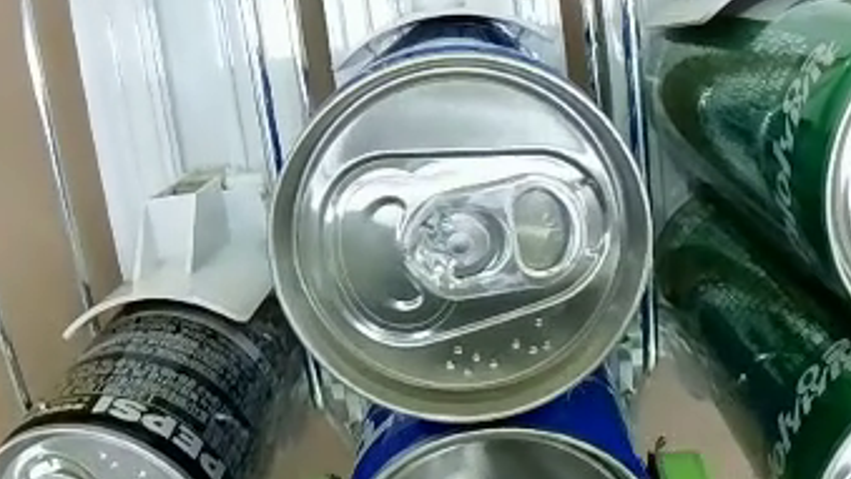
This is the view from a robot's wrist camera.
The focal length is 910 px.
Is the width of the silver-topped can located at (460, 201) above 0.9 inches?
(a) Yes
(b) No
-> a
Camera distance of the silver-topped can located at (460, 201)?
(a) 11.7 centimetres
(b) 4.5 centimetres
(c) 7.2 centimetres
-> a
